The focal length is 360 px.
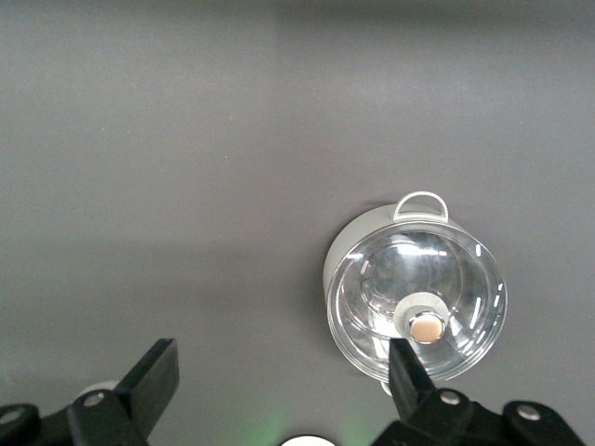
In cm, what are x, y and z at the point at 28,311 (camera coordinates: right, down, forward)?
(-51.0, 16.4, 66.8)

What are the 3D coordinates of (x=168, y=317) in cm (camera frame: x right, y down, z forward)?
(-24.1, 17.0, 65.7)

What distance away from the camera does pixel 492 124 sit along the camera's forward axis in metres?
0.555

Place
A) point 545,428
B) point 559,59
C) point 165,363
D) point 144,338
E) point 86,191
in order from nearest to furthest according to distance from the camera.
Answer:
point 545,428, point 165,363, point 559,59, point 86,191, point 144,338

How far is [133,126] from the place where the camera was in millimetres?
583

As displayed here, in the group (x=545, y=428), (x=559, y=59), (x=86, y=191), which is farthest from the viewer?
(x=86, y=191)

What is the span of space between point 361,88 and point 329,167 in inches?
5.12

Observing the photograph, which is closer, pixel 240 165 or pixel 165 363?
pixel 165 363

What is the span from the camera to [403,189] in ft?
1.916

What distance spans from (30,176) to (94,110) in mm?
167

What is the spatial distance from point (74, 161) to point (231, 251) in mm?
303

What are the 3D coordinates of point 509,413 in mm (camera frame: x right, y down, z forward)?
(57, 52, 97)

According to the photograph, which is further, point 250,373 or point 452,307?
point 250,373

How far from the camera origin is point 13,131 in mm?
595

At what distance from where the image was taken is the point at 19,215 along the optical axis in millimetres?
627

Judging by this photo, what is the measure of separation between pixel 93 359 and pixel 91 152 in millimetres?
392

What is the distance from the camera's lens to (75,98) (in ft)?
1.898

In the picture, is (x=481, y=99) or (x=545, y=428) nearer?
(x=545, y=428)

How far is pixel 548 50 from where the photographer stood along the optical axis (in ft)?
1.734

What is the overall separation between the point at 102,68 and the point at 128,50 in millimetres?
52

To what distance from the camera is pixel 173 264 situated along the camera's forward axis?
0.634 meters

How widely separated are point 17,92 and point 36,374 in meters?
0.526

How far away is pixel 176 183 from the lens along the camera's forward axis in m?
0.601
